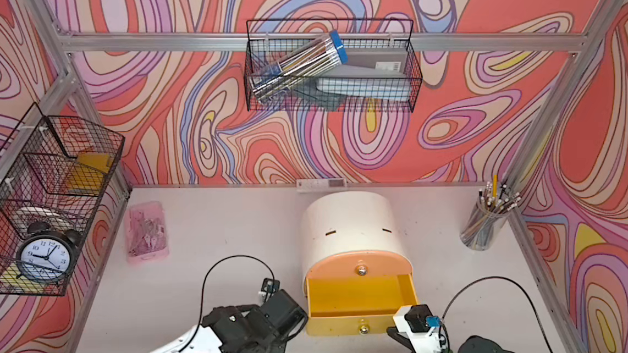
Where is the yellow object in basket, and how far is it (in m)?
(87, 174), 0.796 m
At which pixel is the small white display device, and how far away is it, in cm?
(302, 186), 121.4 cm
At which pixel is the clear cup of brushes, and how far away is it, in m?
(485, 221), 1.004 m
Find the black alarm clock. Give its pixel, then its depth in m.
(45, 256), 0.688 m
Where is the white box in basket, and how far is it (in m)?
(365, 73), 0.901 m
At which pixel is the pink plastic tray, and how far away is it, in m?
(147, 241), 1.073 m
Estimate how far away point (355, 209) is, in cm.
89.2
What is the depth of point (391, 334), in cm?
70.1
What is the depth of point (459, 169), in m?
1.24
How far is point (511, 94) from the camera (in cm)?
104.2
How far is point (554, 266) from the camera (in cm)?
106.2
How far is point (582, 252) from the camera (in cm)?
95.4
